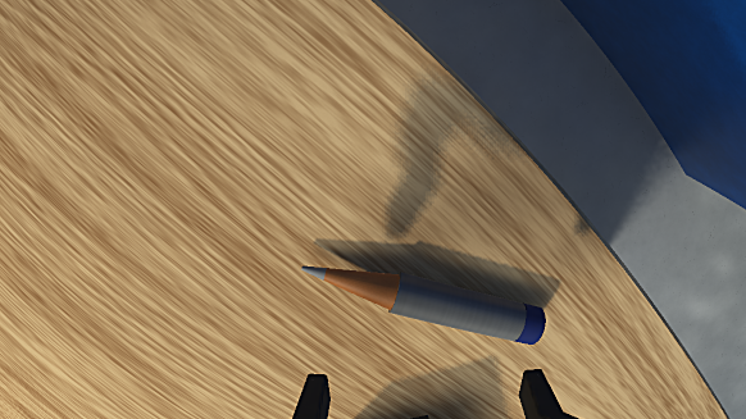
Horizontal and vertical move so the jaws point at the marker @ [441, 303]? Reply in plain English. The offset is 0.8 cm right and 1.6 cm up.
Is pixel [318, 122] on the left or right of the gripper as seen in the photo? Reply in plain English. Should be left.
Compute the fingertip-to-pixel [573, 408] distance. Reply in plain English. The gap is 13.6 cm.
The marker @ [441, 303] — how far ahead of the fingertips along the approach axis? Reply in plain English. 3.6 cm from the fingertips.
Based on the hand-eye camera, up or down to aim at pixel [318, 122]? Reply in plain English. The answer is up.
